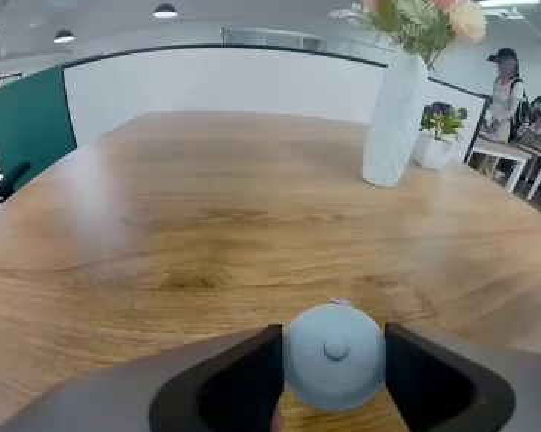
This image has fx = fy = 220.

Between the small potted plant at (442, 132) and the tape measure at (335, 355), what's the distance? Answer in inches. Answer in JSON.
{"result_in": 19.3}
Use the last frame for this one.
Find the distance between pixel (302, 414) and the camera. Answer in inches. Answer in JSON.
{"result_in": 3.6}
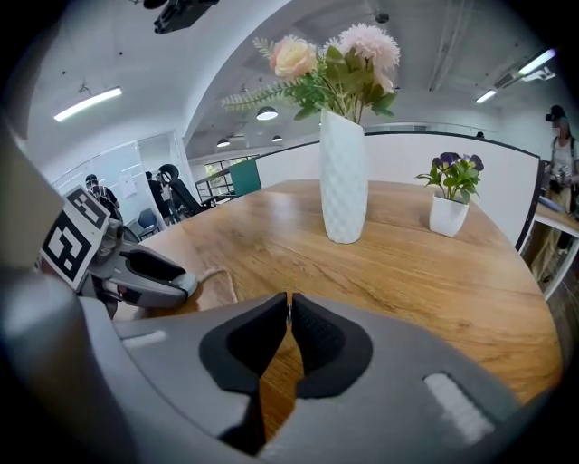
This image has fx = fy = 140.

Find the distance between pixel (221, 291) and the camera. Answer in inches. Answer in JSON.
{"result_in": 6.4}
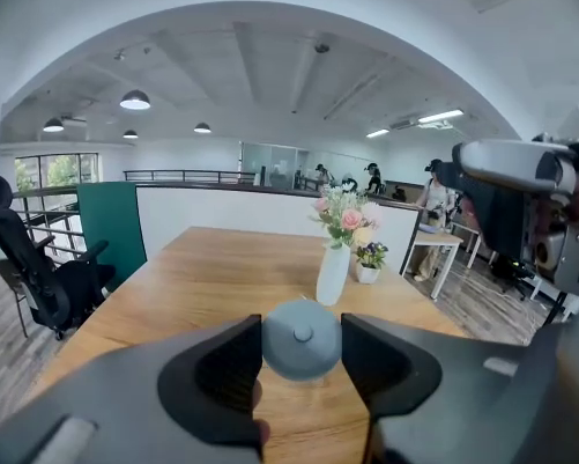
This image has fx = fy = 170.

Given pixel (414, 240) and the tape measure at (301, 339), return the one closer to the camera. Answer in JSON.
{"result": "tape measure at (301, 339)"}
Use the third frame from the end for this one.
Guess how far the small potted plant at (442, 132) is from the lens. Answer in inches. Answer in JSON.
{"result_in": 14.3}
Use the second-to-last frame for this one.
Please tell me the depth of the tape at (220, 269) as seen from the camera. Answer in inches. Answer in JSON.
{"result_in": 8.0}
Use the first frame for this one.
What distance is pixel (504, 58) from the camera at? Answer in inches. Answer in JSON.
{"result_in": 39.9}
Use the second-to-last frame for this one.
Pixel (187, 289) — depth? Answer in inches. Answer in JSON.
{"result_in": 6.2}
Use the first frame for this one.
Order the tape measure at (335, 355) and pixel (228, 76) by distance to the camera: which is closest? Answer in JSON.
{"result": "tape measure at (335, 355)"}
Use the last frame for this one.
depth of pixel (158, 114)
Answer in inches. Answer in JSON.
{"result_in": 161.2}
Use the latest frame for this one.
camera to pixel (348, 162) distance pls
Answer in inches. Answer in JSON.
{"result_in": 218.9}
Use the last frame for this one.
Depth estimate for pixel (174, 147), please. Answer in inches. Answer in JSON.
{"result_in": 185.3}
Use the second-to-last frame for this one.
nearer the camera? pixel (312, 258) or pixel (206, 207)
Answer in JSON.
{"result": "pixel (312, 258)"}
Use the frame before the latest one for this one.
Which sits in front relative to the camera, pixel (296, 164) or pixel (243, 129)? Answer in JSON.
{"result": "pixel (296, 164)"}
